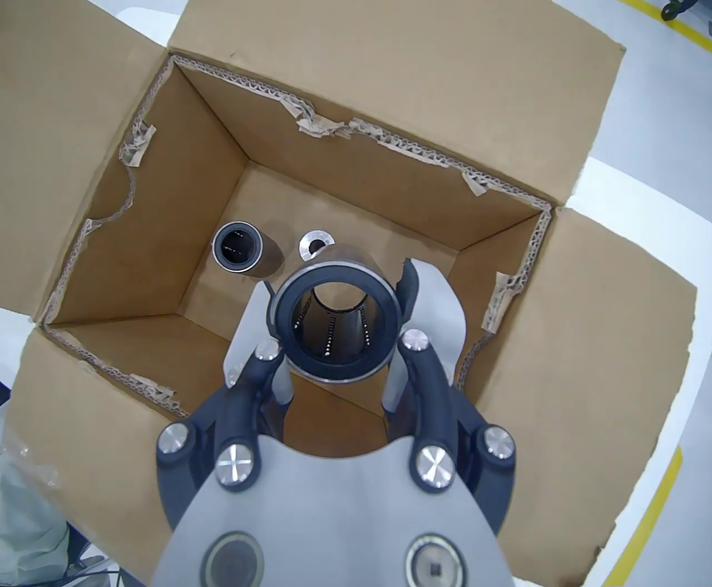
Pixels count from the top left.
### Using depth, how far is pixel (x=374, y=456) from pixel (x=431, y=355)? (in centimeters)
3.3cm.

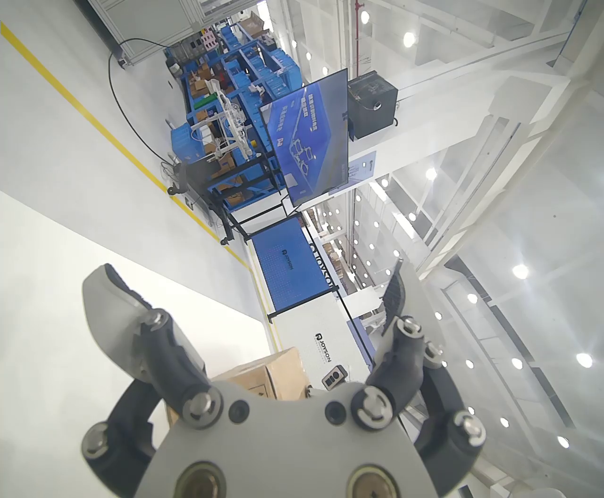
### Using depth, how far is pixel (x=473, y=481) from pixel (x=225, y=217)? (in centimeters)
884.0cm.

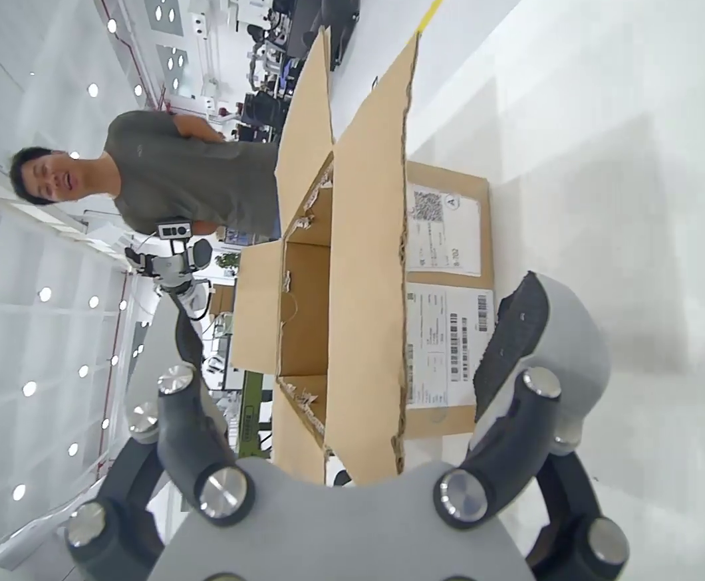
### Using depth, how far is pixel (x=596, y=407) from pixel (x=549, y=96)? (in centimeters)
23.7cm.

